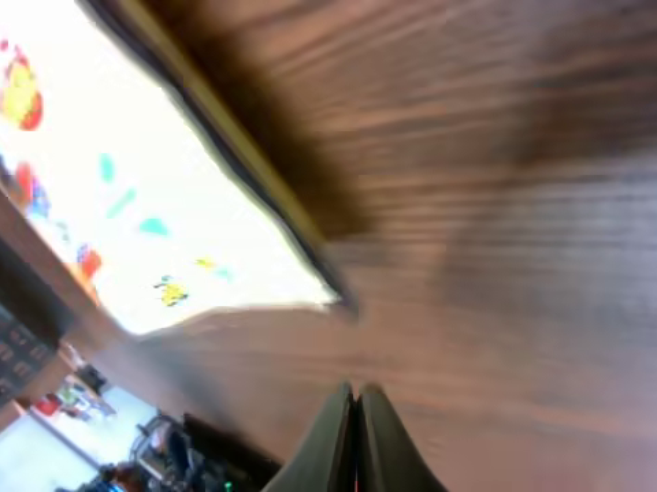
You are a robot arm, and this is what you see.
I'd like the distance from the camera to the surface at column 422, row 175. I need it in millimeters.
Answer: around 102 millimeters
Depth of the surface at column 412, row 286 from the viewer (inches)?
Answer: around 5.1 inches
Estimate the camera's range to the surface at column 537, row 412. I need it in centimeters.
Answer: around 13.3 centimeters
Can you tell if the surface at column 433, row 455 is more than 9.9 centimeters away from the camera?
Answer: yep
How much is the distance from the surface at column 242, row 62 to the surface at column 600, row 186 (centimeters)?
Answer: around 8.7 centimeters
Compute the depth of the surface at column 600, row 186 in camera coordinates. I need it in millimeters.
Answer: around 79 millimeters
